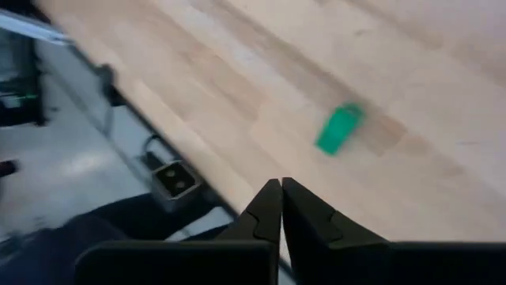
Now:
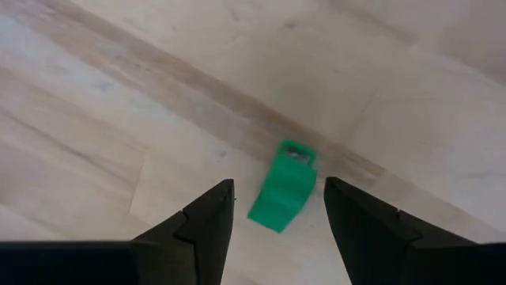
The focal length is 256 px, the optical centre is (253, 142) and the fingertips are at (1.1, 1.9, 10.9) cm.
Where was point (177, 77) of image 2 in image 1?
[289, 56]
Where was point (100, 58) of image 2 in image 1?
[253, 43]
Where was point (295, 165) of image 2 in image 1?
[346, 115]
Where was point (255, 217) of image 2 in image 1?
[319, 142]
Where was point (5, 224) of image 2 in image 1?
[179, 129]
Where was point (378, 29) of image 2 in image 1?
[412, 40]
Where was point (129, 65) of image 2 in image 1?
[266, 48]
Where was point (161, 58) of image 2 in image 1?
[283, 45]
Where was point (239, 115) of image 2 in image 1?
[320, 82]
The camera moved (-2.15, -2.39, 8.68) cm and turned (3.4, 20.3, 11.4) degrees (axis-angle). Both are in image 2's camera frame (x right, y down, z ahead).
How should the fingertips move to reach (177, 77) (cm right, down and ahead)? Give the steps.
In image 1: (289, 56)
Lens distortion: small
With the camera's turn undone = (289, 56) rotated by (-3.4, -20.3, -11.4) degrees = (181, 74)
Disparity in x = 181 - 177 = 4 px, too small to triangulate
Estimated depth ≈ 11.2 cm
Right of the camera = (x - centre x) · depth / focal length = (177 - 253) · 11.2 / 256 = -3.3 cm
Down from the camera = (y - centre y) · depth / focal length = (77 - 142) · 11.2 / 256 = -2.8 cm
Offset = (right, down, depth) - fingertips = (-3.3, -2.8, 11.2) - (1.1, 1.9, 10.9) = (-4.4, -4.7, 0.3) cm
Is that point where the fingertips would close? no
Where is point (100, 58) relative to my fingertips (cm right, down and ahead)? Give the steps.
In image 1: (253, 43)
Lens distortion: small
With the camera's turn undone = (253, 43) rotated by (-3.4, -20.3, -11.4) degrees = (140, 65)
Disparity in x = 140 - 100 = 40 px
Pixels from centre = 140 - 253 = -113 px
Depth = (focal length · move right - pixels from centre · move ahead) / disparity = (256 · (-2.15) - (-113) · 8.68) / 40 = (-550.4 - (-980.84)) / 40 = 430.44 / 40 = 10.8 cm
Right of the camera ≈ -6.6 cm
Down from the camera ≈ -3.6 cm
Offset = (right, down, depth) - fingertips = (-6.6, -3.6, 10.8) - (1.1, 1.9, 10.9) = (-7.7, -5.5, -0.1) cm
Is that point where the fingertips would close? no
